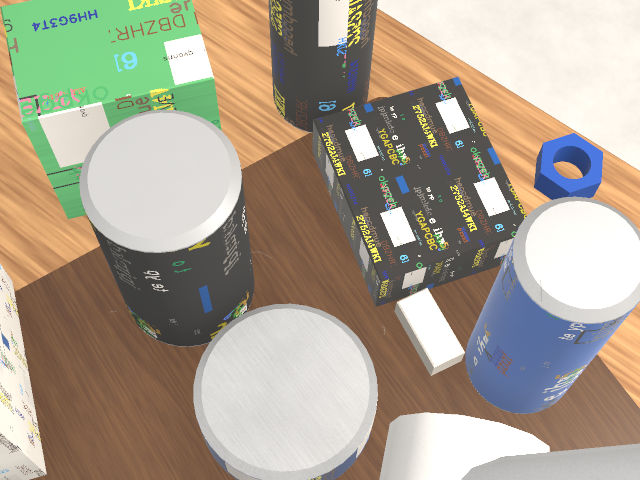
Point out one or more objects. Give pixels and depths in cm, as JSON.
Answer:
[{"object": "can", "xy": [285, 395], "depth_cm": 45.9}, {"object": "box", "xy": [417, 189], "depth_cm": 50.5}]

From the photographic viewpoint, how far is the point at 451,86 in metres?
0.531

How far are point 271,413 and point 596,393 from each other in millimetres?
164

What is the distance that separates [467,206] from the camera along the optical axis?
501mm

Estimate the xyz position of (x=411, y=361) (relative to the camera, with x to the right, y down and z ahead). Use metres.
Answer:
(0.046, 0.061, 0.503)

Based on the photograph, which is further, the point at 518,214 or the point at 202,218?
the point at 518,214

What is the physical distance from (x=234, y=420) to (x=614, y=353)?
196mm

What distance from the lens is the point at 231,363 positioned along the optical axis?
1.525 feet

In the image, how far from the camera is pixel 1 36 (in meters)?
0.584

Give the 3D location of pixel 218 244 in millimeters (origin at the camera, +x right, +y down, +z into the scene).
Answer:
(-42, 2, 414)

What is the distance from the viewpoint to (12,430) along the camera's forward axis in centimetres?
42.6

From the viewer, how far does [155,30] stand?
0.467m

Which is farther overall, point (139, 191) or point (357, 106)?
point (357, 106)

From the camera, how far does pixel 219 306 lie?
468 mm

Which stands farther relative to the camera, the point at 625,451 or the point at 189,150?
the point at 189,150

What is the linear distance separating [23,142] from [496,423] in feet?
1.132

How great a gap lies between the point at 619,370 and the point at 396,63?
212 mm

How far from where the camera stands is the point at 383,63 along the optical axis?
1.901 feet
